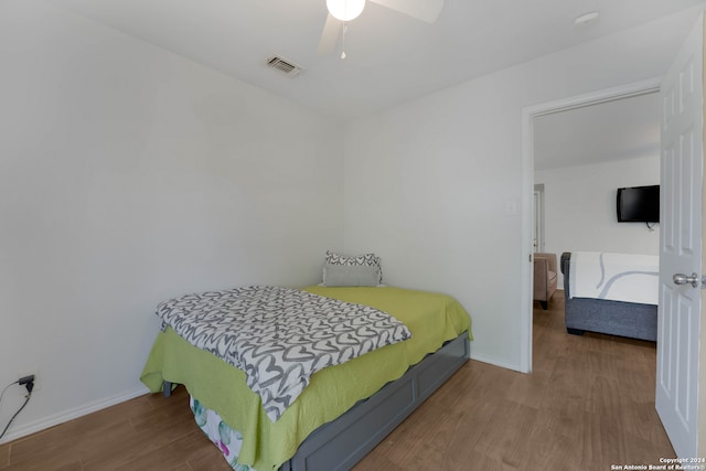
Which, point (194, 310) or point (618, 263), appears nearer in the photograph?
point (194, 310)

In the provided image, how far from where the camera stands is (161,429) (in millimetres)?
1679

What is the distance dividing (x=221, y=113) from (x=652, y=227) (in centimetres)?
685

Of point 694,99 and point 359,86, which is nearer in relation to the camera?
point 694,99

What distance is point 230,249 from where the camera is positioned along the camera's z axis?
2.50m

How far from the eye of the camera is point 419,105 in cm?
286

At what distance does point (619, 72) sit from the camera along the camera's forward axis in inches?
77.1

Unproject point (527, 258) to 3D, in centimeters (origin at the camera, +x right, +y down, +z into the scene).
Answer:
(138, 18, 230)

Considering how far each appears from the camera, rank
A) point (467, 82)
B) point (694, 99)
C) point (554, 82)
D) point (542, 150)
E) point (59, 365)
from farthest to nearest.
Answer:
point (542, 150) → point (467, 82) → point (554, 82) → point (59, 365) → point (694, 99)

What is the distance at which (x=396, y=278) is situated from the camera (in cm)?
309

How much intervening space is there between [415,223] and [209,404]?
2.22 meters

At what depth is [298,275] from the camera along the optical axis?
3088 millimetres

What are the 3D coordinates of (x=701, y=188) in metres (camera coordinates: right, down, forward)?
(1.45, -0.20, 1.21)

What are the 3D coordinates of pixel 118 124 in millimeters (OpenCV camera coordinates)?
(-1554, -739, 1933)

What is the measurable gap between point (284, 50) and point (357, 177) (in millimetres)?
1571

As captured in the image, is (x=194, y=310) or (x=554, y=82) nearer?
(x=194, y=310)

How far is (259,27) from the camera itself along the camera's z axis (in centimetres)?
188

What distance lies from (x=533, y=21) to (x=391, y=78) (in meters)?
1.06

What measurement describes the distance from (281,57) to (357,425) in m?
2.48

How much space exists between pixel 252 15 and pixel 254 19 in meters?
0.03

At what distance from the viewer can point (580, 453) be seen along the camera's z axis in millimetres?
1455

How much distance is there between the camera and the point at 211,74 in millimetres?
2354

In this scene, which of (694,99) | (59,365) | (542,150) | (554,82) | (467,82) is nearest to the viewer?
(694,99)
